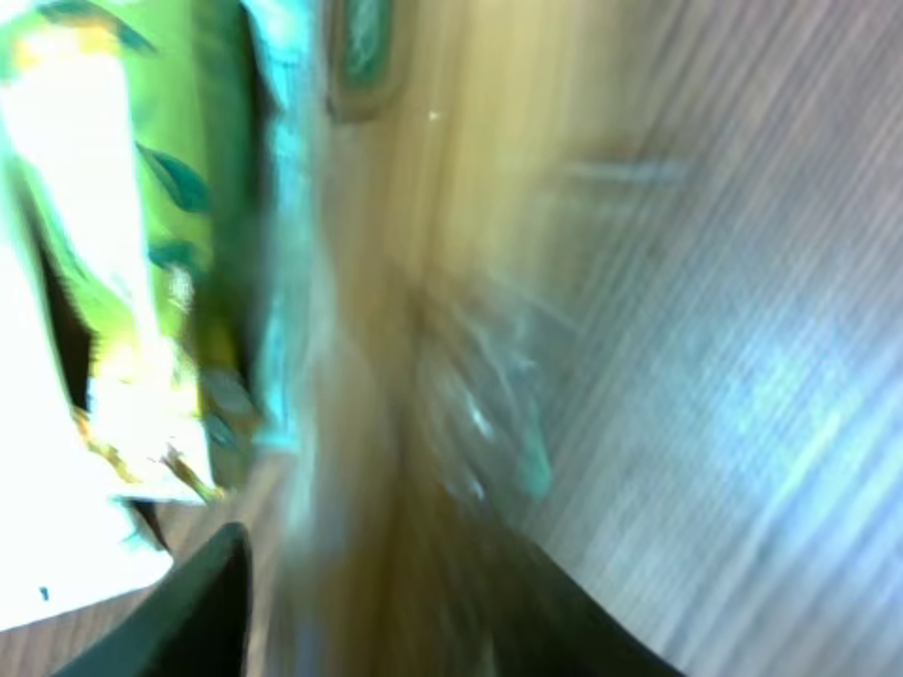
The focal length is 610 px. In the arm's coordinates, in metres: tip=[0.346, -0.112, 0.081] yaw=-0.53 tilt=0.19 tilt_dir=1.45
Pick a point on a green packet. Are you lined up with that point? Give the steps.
Green packet: at (123, 76)
Going straight down, the gripper lands at: (391, 380)
Gap right in the picture ≈ -0.057 m
Gap up in the picture ≈ 0.078 m
Picture right, in the arm's axes = (cos(yaw), sin(yaw)) = (cos(-0.53), sin(-0.53)) = (0.863, -0.506)
Picture up, in the arm's axes = (-sin(yaw), cos(yaw)) = (0.506, 0.863)
Move = gap right × picture right + gap up × picture up = -0.057 × (0.863, -0.506) + 0.078 × (0.506, 0.863) = (-0.010, 0.096) m
Goal = tip + move = (0.346, -0.112) + (-0.010, 0.096) = (0.336, -0.016) m
Length of the move = √((-0.010)² + 0.096²) = 0.097 m
Lined up (within 0.02 m)? 0.097 ≥ 0.02, so no
